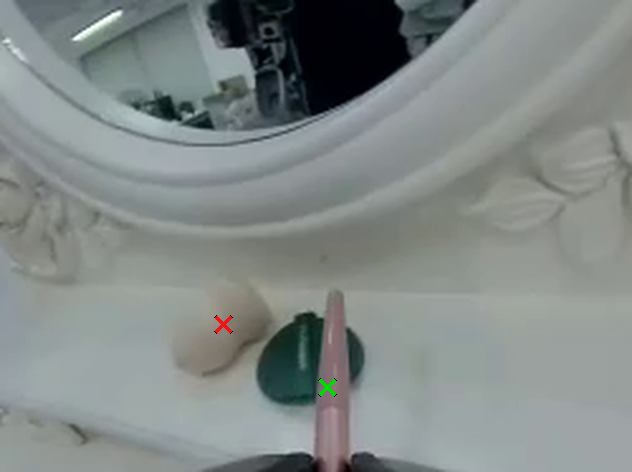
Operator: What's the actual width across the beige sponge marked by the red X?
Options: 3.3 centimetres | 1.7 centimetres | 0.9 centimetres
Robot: 3.3 centimetres
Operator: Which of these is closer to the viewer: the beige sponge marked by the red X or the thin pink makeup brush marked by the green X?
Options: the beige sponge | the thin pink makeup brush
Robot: the thin pink makeup brush
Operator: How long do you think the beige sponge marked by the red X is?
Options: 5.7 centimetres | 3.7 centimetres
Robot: 5.7 centimetres
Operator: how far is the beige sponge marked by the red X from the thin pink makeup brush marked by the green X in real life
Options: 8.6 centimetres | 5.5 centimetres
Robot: 8.6 centimetres
